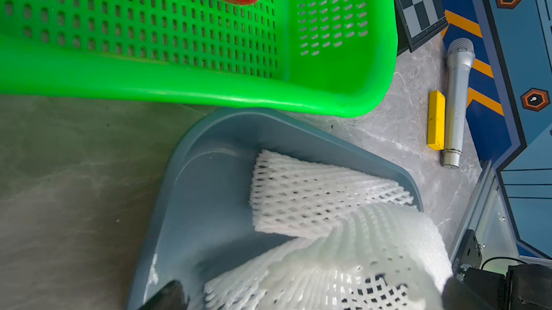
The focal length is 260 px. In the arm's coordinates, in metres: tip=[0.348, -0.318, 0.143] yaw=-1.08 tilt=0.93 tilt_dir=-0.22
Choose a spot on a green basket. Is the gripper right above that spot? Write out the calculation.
Green basket: at (46, 31)
Where the gripper would land: (199, 246)
Offset right in the picture ≈ -0.092 m
Offset up in the picture ≈ 0.116 m
Picture right, in the arm's axes = (cos(yaw), sin(yaw)) = (cos(-1.08), sin(-1.08)) = (0.471, -0.882)
Picture up, in the arm's axes = (-sin(yaw), cos(yaw)) = (0.882, 0.471)
Move = offset right * picture right + offset up * picture up = -0.092 * (0.471, -0.882) + 0.116 * (0.882, 0.471) = (0.059, 0.136) m
Goal = tip + move = (0.348, -0.318) + (0.059, 0.136) = (0.407, -0.182) m
Length of the move = sqrt(0.059^2 + 0.136^2) = 0.148 m
Lined up (within 0.02 m)? 0.148 >= 0.02, so no
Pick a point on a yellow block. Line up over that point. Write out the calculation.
Yellow block: at (437, 101)
Where the gripper would land: (199, 246)
Offset right in the picture ≈ 0.366 m
Offset up in the picture ≈ 0.178 m
Picture right, in the arm's axes = (cos(yaw), sin(yaw)) = (cos(-1.08), sin(-1.08)) = (0.471, -0.882)
Picture up, in the arm's axes = (-sin(yaw), cos(yaw)) = (0.882, 0.471)
Move = offset right * picture right + offset up * picture up = 0.366 * (0.471, -0.882) + 0.178 * (0.882, 0.471) = (0.329, -0.239) m
Goal = tip + move = (0.348, -0.318) + (0.329, -0.239) = (0.677, -0.557) m
Length of the move = sqrt(0.329^2 + (-0.239)^2) = 0.407 m
Already lined up (within 0.02 m)? 0.407 >= 0.02, so no
